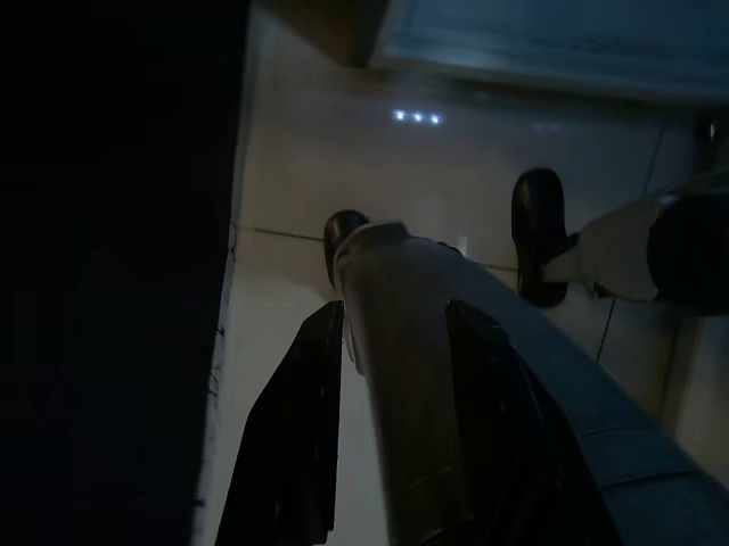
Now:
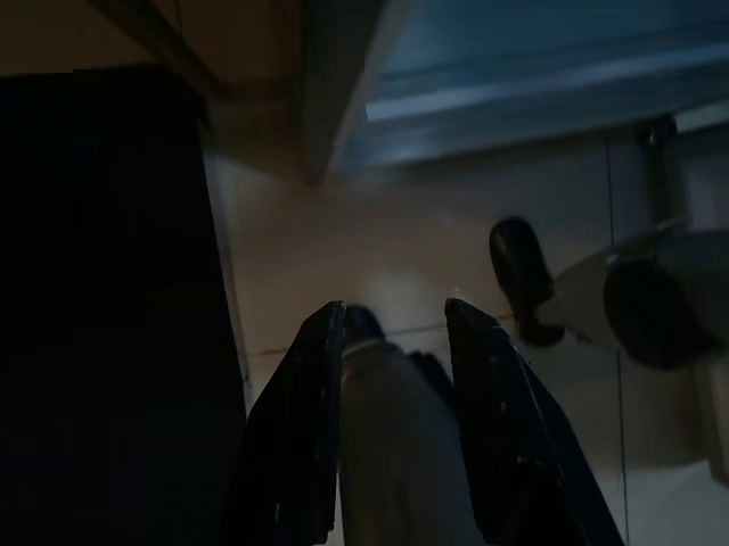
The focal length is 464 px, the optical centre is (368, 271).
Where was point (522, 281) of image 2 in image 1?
[536, 235]
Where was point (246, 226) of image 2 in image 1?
[275, 94]
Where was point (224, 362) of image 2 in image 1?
[214, 227]
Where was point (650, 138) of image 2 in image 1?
[711, 130]
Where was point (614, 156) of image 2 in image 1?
[666, 140]
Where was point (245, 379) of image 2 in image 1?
[231, 250]
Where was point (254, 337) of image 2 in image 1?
[251, 211]
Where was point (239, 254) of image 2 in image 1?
[260, 120]
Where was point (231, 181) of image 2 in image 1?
[273, 41]
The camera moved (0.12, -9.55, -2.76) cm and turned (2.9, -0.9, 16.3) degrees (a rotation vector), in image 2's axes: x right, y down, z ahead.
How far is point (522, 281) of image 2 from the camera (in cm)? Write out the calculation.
Match in image 1: (536, 235)
Lens distortion: small
Without the rotation = (536, 235) rotated by (-2.9, 0.9, -16.3) degrees = (530, 211)
Parallax in y = 211 - 281 = -70 px
Pixels from centre = 211 - 271 = -60 px
Depth = (focal length · move down - pixels from centre · move ahead) / parallax = (464 · (-9.55) - (-60) · (-2.76)) / (-70) = (-4431.2 - 165.6) / (-70) = -4596.8 / (-70) = 65.7 cm
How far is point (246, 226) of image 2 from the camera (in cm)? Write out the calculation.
Match in image 1: (275, 94)
Lens distortion: small
Without the rotation = (275, 94) rotated by (-2.9, 0.9, -16.3) degrees = (242, 152)
Parallax in y = 152 - 226 = -74 px
Pixels from centre = 152 - 271 = -119 px
Depth = (focal length · move down - pixels from centre · move ahead) / parallax = (464 · (-9.55) - (-119) · (-2.76)) / (-74) = (-4431.2 - 328.44) / (-74) = -4759.64 / (-74) = 64.3 cm
